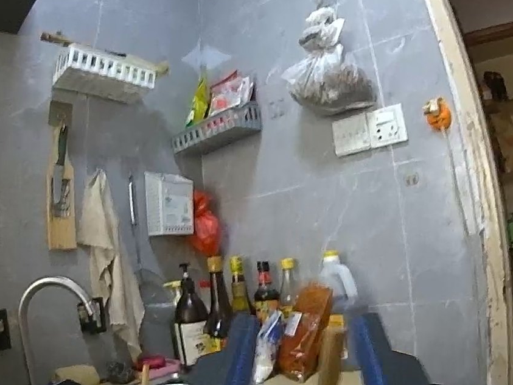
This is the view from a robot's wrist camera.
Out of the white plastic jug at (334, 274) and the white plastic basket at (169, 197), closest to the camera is the white plastic jug.
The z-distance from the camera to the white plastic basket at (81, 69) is 668 millimeters.
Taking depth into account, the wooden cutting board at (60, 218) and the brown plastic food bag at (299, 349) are 593 millimeters apart.
